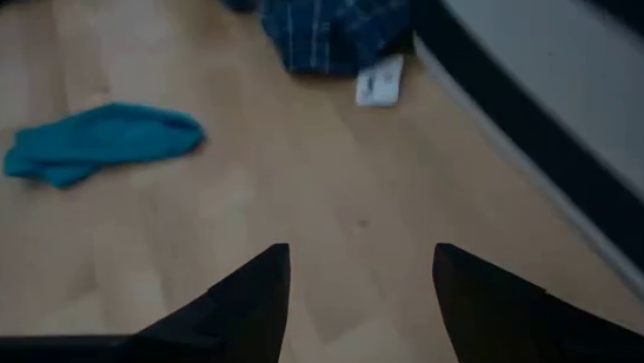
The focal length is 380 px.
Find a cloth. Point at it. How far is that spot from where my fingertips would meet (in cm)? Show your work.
Where the fingertips would meet: pixel (360, 259), depth ≈ 10.9 cm
Cloth: pixel (117, 133), depth ≈ 32.4 cm
Ahead = object depth - fingertip depth = 32.4 - 10.9 = 21.5 cm
Right of the fingertips ≈ -18.6 cm
Down from the fingertips ≈ -7.0 cm
Distance = √(ahead² + right² + down²) = √(21.5² + (-18.6)² + (-7.0)²) = 29.3 cm
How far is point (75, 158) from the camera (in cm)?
32.0
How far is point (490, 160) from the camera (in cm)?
28.6
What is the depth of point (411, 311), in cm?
23.8
